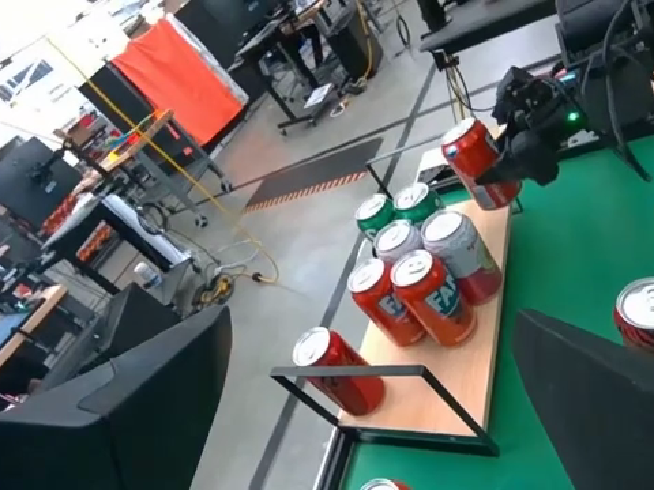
[request] Determine whether pixel (181, 36) or pixel (75, 245) is closer to the camera.
[reply] pixel (75, 245)
[request] Next, the distance between pixel (251, 270) and pixel (229, 151). (in centimeters)
[reply] 295 cm
[request] Please compute the straight-line distance between pixel (75, 245) and pixel (33, 226). (in centimeters)
[reply] 33 cm
[request] Measure the straight-line distance from pixel (97, 173) to pixel (181, 36). (in centimeters)
[reply] 278 cm
[request] Please report the distance between the lens and pixel (33, 226). (in centimeters)
[reply] 275 cm
[request] What depth does the camera see pixel (251, 270) at in centimeters?
[reply] 308 cm
